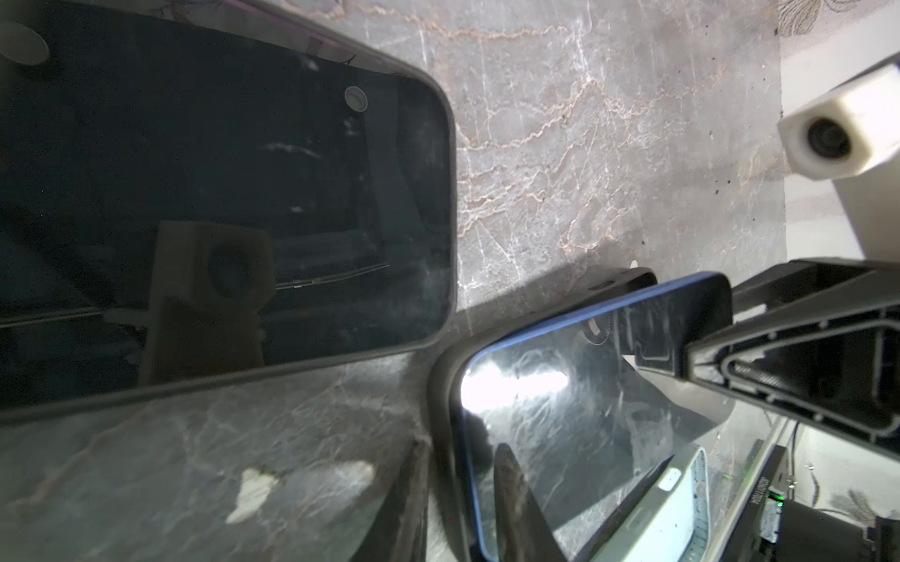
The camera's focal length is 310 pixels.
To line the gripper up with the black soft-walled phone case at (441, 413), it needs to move 0.5 cm left.
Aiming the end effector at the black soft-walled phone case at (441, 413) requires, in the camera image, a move up.
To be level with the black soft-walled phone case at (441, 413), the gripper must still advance 0.6 cm.
